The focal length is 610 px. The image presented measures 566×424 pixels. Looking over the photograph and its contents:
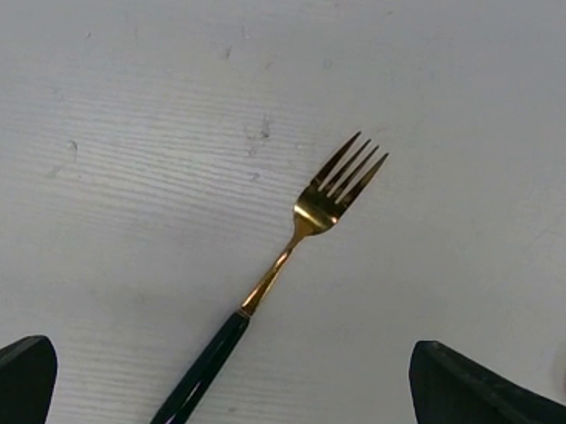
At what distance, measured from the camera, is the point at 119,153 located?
11.83 inches

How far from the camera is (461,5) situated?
32.3 centimetres

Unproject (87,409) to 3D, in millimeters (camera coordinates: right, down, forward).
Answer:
(-101, 101, 297)

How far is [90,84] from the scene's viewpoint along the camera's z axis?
299 millimetres

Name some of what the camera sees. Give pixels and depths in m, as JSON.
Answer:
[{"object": "dark green handle", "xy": [207, 369], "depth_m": 0.298}]

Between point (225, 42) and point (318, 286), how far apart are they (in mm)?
131

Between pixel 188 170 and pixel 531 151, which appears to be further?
pixel 531 151

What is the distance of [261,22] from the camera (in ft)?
1.017

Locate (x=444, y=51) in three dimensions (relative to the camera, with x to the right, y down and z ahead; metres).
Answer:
(0.082, -0.081, 0.322)

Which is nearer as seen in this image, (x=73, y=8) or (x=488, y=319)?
(x=73, y=8)

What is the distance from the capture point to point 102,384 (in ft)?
0.978

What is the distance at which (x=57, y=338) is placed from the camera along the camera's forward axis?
11.63 inches

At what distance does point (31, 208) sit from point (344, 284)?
0.163 m

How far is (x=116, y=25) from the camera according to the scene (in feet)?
0.987

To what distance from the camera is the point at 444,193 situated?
1.056 feet

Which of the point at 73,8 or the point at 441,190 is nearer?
the point at 73,8

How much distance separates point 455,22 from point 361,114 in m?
0.067

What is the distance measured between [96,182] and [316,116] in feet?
0.378
